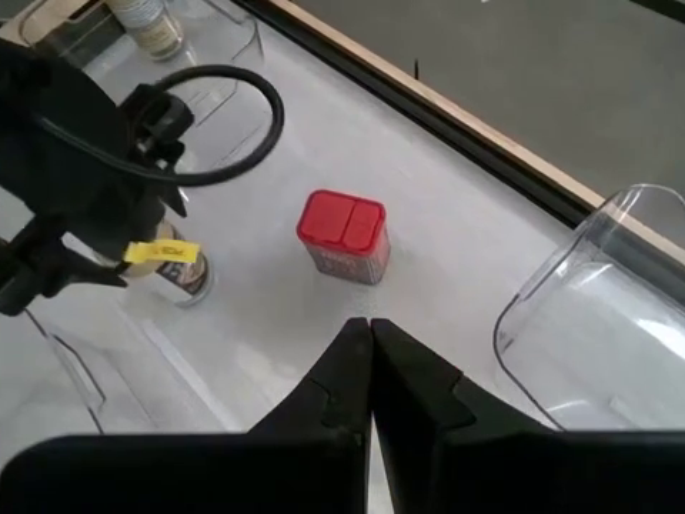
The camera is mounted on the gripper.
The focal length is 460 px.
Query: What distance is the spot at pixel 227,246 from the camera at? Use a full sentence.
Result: Measured from the camera, the spot at pixel 227,246 is 47.1cm away.
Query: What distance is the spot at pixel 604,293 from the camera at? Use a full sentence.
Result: Measured from the camera, the spot at pixel 604,293 is 39.8cm away.
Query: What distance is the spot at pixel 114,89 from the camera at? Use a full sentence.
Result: Measured from the camera, the spot at pixel 114,89 is 58.1cm away.
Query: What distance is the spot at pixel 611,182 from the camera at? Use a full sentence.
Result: Measured from the camera, the spot at pixel 611,182 is 138.1cm away.
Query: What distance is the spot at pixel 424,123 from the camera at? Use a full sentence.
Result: Measured from the camera, the spot at pixel 424,123 is 48.2cm away.
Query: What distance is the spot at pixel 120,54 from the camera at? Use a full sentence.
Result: Measured from the camera, the spot at pixel 120,54 is 60.4cm away.
